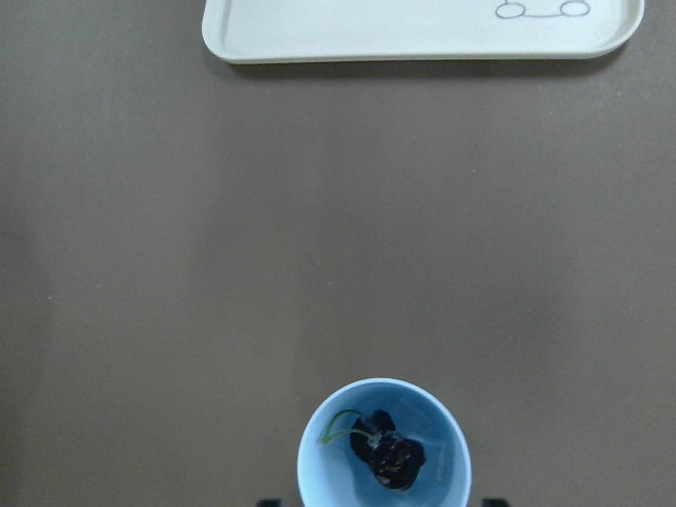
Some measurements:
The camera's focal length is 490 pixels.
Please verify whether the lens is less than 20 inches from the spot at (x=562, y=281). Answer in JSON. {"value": true}
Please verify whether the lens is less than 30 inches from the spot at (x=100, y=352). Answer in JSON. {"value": true}
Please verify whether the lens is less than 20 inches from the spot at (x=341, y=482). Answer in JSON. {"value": true}
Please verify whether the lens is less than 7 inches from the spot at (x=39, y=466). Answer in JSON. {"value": false}
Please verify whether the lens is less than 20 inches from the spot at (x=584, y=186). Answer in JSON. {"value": true}
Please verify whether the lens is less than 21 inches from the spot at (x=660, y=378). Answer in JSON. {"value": true}
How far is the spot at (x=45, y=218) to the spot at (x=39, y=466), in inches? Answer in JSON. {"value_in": 7.2}
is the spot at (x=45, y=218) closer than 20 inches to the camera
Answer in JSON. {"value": true}
